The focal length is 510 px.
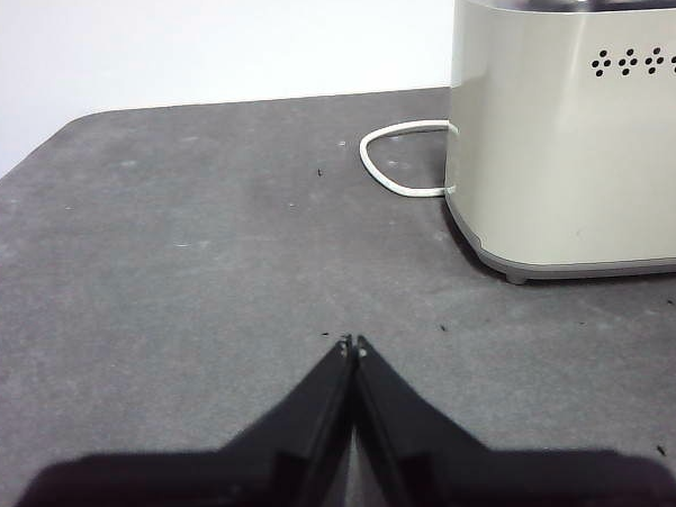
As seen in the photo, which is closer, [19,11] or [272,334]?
[272,334]

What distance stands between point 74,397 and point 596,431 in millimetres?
276

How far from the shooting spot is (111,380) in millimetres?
300

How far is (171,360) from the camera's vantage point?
1.021 ft

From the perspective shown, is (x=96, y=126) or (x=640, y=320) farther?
(x=96, y=126)

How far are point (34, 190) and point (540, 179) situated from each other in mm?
498

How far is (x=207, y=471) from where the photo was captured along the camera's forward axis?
0.182ft

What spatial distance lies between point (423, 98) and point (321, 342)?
502mm

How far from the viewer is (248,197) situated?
0.491 metres

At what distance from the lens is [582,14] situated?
0.787 ft

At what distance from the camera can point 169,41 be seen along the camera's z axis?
71.3 centimetres

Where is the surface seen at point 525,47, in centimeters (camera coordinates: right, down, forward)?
(9.7, -10.6, 26.1)

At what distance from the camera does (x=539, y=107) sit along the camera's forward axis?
0.883 feet

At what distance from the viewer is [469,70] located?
32.1cm

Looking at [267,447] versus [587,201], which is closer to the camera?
[267,447]

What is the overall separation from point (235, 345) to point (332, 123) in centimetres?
40.9

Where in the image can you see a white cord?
(380, 177)

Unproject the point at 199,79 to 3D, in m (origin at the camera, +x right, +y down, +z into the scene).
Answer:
(-0.199, -0.252, 0.744)
